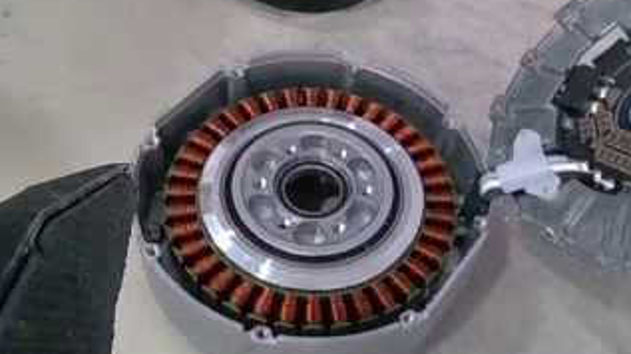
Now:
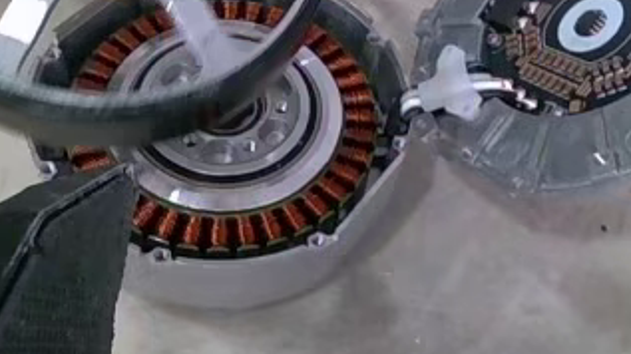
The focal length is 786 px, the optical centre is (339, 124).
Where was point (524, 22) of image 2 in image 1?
[596, 106]
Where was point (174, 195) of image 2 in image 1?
[268, 274]
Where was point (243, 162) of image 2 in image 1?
[332, 242]
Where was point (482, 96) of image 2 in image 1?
[561, 177]
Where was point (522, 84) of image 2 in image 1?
[598, 166]
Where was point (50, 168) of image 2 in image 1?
[152, 249]
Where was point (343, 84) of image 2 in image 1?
[422, 167]
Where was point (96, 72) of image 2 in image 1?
[191, 158]
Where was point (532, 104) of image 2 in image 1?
[610, 185]
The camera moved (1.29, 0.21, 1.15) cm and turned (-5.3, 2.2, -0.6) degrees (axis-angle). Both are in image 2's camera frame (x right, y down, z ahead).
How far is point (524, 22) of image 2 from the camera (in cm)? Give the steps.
Same point in image 1: (596, 106)
Lens distortion: small
With the camera's turn undone = (596, 106) rotated by (5.3, -2.2, 0.6) degrees = (565, 36)
Disparity in x = 565 − 524 = 41 px
Pixels from centre = 565 − 339 = 226 px
Depth = (focal length × move right − pixels from centre × move ahead) / disparity = (786 × 1.29 − 226 × 1.15) / 41 = (1013.94 − 259.9) / 41 = 754.04 / 41 = 18.4 cm
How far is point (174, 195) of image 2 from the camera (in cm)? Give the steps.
Same point in image 1: (268, 274)
Lens distortion: small
With the camera's turn undone = (268, 274) rotated by (5.3, -2.2, 0.6) degrees = (237, 199)
Disparity in x = 237 − 174 = 63 px
Pixels from centre = 237 − 339 = -102 px
Depth = (focal length × move right − pixels from centre × move ahead) / disparity = (786 × 1.29 − (-102) × 1.15) / 63 = (1013.94 − (-117.3)) / 63 = 1131.24 / 63 = 18.0 cm
